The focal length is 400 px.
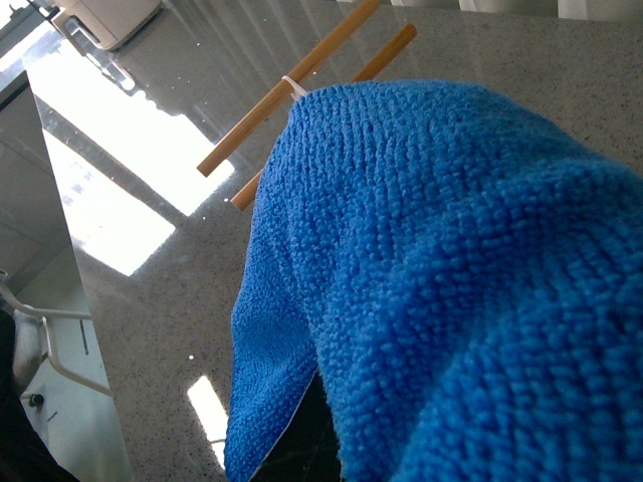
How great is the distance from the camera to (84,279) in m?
0.63

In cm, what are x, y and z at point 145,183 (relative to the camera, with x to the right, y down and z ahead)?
(-31.4, -11.2, 70.8)

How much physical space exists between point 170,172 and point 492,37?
0.53 meters

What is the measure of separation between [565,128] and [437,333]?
0.39m

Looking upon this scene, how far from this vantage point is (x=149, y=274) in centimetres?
55.2

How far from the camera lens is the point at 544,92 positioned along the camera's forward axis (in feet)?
1.30

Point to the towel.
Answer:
(452, 281)

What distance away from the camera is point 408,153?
70mm

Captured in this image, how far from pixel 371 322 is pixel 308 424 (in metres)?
0.02

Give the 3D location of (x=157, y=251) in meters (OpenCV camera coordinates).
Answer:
(-0.236, 0.008, 0.573)

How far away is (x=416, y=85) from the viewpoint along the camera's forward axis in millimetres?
83

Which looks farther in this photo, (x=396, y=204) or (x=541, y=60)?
(x=541, y=60)

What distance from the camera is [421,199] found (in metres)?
0.06

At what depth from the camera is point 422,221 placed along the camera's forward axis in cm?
6.3

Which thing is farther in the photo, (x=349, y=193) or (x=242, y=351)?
(x=242, y=351)

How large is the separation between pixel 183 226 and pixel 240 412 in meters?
0.50

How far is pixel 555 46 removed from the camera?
0.42 meters

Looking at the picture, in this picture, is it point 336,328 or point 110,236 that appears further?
point 110,236
